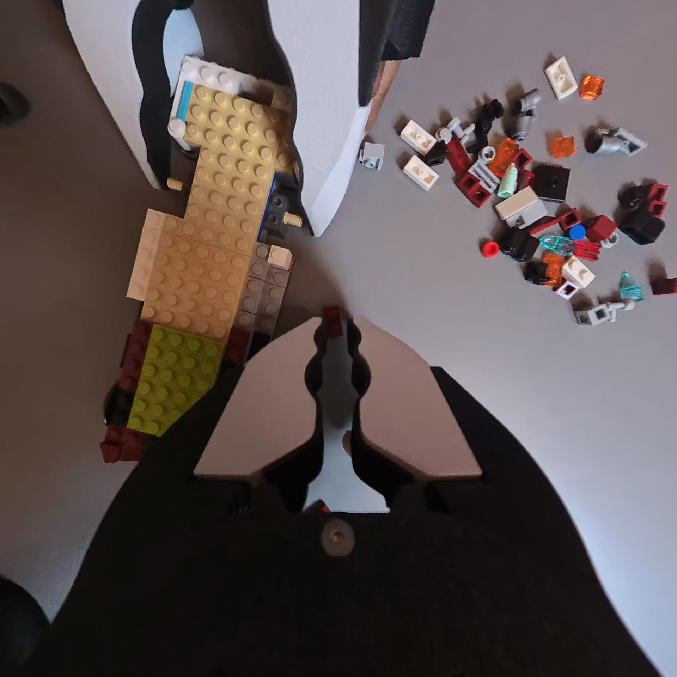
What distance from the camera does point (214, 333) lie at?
0.127 metres

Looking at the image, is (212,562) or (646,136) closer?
(212,562)

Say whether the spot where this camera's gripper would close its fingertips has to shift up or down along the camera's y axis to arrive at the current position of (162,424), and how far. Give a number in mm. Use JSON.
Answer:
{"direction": "down", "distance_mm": 47}

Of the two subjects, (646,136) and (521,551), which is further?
(646,136)

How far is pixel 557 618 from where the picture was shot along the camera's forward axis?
0.041 meters

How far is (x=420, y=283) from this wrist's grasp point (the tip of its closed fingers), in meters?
0.048

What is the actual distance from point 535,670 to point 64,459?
20.5 centimetres

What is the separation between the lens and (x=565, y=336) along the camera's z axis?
0.151 meters

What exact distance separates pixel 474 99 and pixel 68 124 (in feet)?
0.661

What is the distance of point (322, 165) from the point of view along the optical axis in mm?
107

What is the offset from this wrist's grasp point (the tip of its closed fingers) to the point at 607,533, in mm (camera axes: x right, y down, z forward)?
(150, 117, 14)

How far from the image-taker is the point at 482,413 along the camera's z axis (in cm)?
7.8

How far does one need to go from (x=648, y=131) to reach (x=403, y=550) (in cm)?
22.6

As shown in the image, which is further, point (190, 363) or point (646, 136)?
point (646, 136)

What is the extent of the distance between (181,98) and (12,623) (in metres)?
0.267

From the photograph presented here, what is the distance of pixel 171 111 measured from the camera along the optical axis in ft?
0.402

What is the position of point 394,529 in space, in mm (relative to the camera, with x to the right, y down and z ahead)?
(10, 34, 51)

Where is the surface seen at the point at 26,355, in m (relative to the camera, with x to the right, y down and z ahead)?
(-0.161, 0.009, 0.146)

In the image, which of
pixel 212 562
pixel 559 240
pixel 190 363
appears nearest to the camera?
pixel 212 562

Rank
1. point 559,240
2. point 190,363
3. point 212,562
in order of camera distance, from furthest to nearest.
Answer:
point 559,240 → point 190,363 → point 212,562

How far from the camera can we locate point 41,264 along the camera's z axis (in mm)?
144

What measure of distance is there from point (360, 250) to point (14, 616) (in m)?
0.258

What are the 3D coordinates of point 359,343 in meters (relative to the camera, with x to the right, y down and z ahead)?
(0.008, 0.002, 0.107)

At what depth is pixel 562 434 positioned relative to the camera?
155mm

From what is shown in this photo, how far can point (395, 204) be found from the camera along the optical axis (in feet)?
0.478

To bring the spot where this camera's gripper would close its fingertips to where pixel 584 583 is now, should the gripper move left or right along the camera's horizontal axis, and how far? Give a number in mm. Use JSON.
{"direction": "right", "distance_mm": 41}

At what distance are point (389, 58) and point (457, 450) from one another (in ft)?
0.421
